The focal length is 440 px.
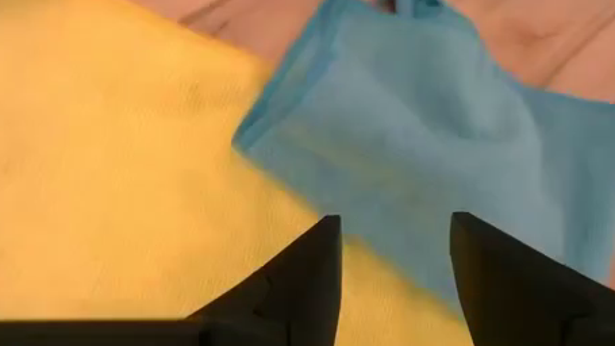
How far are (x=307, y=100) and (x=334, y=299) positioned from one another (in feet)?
0.366

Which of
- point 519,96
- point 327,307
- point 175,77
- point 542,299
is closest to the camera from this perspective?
point 542,299

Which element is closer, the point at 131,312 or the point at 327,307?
the point at 327,307

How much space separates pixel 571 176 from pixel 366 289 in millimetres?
132

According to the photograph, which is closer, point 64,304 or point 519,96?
point 64,304

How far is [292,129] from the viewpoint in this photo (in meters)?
0.194

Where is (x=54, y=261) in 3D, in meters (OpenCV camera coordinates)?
(-0.100, 0.035, 0.187)

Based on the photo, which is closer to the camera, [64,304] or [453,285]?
[64,304]

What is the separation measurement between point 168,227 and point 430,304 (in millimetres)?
139

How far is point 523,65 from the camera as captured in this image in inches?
10.80

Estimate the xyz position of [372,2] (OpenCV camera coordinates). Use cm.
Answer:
(3.8, -9.8, 24.6)

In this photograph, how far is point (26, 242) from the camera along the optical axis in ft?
0.607

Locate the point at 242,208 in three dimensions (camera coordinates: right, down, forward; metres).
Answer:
(-0.030, 0.017, 0.210)

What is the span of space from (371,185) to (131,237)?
0.108 meters

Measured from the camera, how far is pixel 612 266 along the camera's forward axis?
0.905 ft

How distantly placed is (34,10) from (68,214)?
3.47 inches

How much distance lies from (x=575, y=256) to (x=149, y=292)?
210 mm

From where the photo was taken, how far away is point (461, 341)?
9.25 inches

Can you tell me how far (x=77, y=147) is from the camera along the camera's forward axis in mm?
194

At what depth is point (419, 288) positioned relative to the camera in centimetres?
23.1

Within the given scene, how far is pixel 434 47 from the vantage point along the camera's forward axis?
21.7 centimetres

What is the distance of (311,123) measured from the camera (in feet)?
0.628

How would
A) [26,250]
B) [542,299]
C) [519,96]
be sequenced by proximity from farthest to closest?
[519,96] > [26,250] > [542,299]
